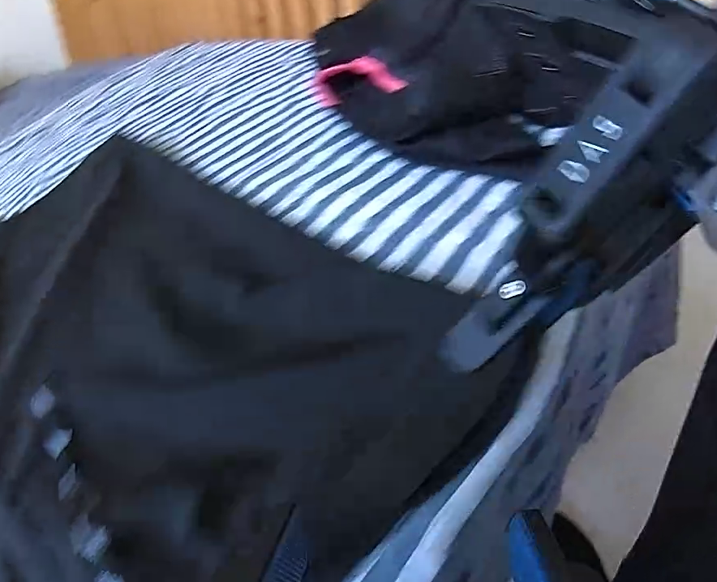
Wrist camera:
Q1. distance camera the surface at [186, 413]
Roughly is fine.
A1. 26 cm.

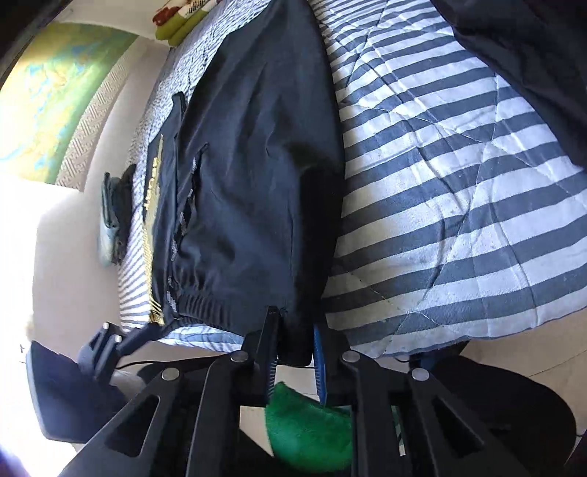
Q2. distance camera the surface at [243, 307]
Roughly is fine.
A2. 16 cm.

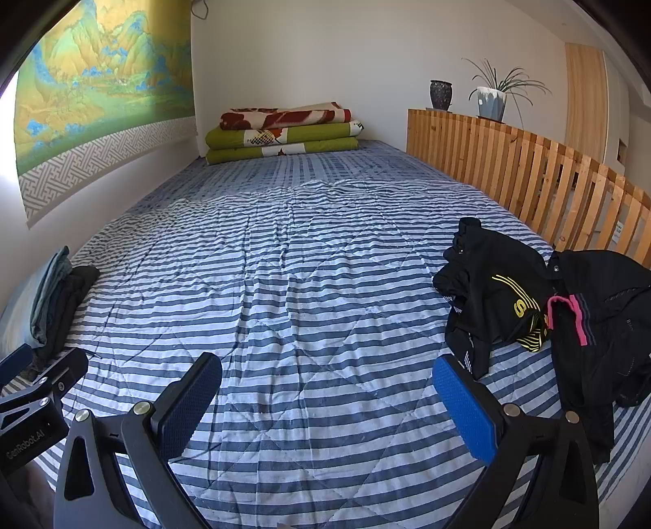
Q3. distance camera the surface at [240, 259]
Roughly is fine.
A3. 42 cm.

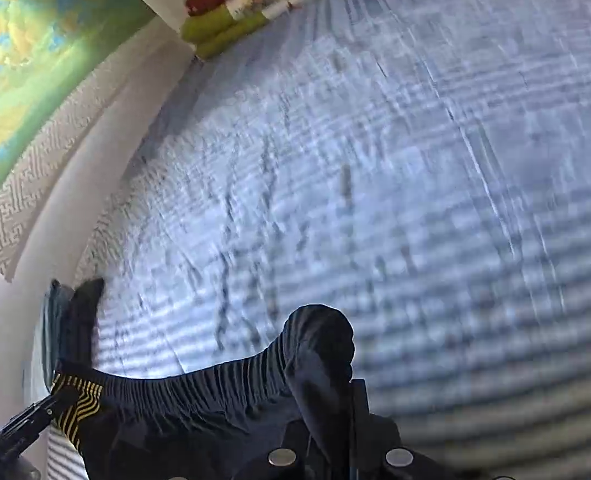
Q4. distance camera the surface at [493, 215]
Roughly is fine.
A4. 22 cm.

